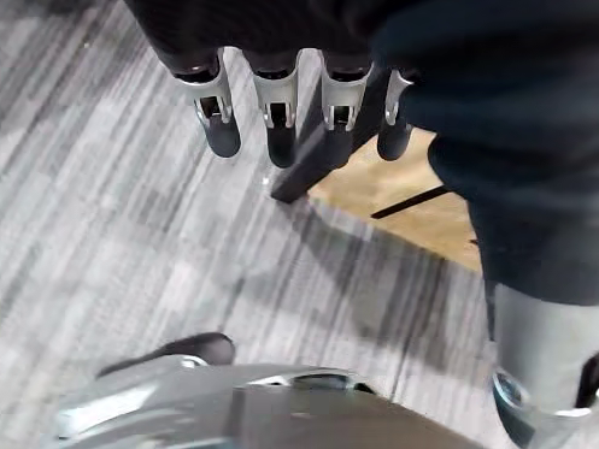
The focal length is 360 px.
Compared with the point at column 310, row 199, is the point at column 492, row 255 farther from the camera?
Nope
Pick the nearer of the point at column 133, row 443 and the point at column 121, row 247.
The point at column 133, row 443
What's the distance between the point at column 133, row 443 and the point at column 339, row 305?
47.3 cm
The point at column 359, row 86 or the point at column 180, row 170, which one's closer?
The point at column 359, row 86
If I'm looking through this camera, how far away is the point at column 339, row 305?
57.4 cm
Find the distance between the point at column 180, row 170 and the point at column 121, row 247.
14.1 cm
